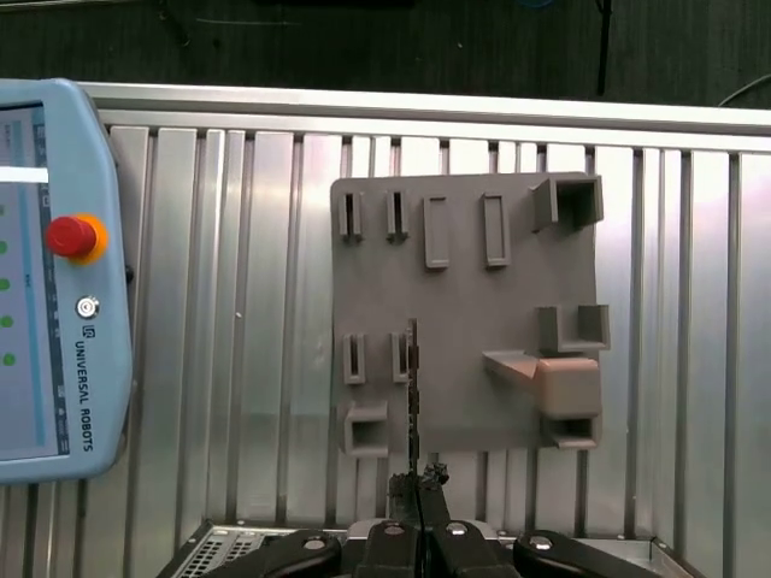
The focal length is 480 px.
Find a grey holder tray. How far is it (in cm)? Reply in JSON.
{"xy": [483, 258], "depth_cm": 37.5}
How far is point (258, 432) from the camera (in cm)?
37.9
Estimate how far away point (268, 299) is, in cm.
38.1
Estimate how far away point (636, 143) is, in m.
0.386
